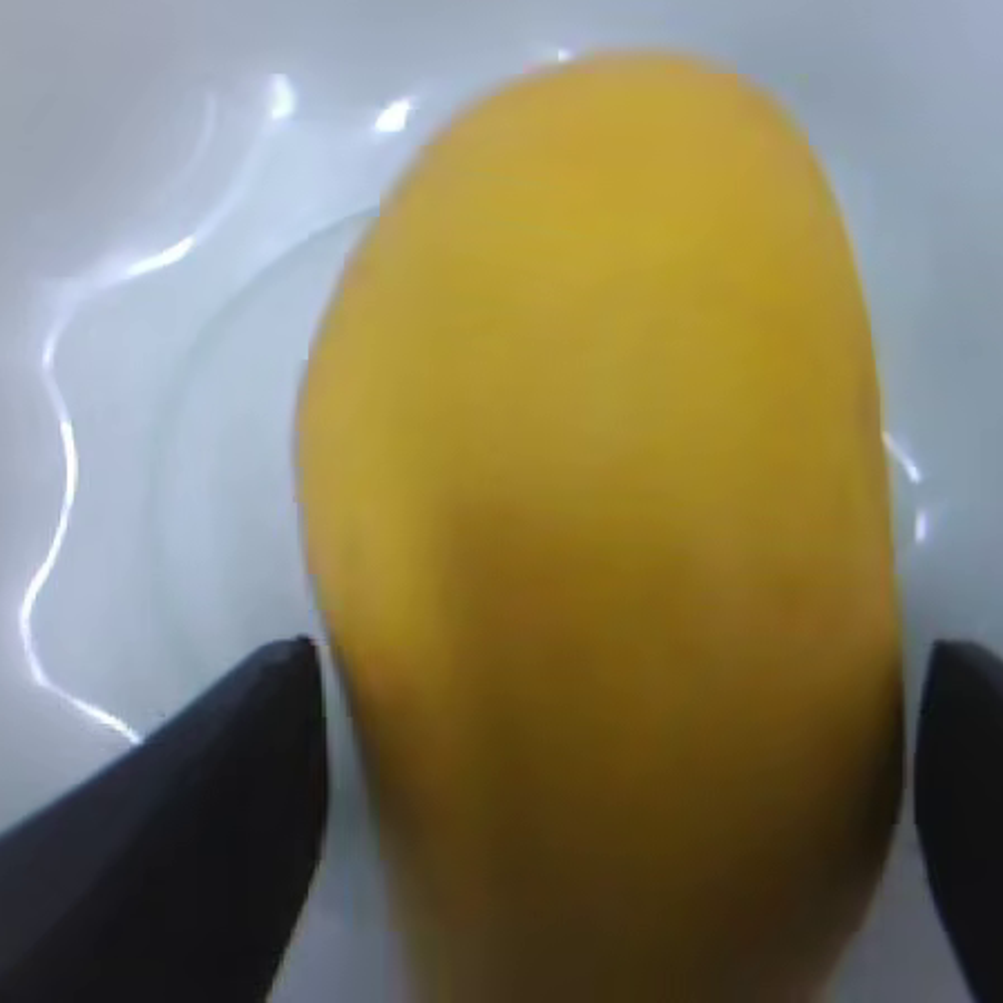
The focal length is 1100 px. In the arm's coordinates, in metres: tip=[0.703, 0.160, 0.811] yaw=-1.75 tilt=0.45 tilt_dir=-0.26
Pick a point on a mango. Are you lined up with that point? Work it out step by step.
Mango: at (595, 488)
Spot straight below the gripper: (619, 751)
Error right in the picture ≈ -0.004 m
Error up in the picture ≈ 0.029 m
Picture right, in the arm's axes = (cos(yaw), sin(yaw)) = (cos(-1.75), sin(-1.75)) = (-0.178, -0.984)
Picture up, in the arm's axes = (-sin(yaw), cos(yaw)) = (0.984, -0.178)
Move = error right · picture right + error up · picture up = -0.004 · (-0.178, -0.984) + 0.029 · (0.984, -0.178) = (0.029, -0.001) m
Target = tip + move = (0.703, 0.160) + (0.029, -0.001) = (0.732, 0.159) m
Distance to move = √(0.029² + (-0.001)²) = 0.029 m
Lined up (within 0.02 m)? 0.029 ≥ 0.02, so no
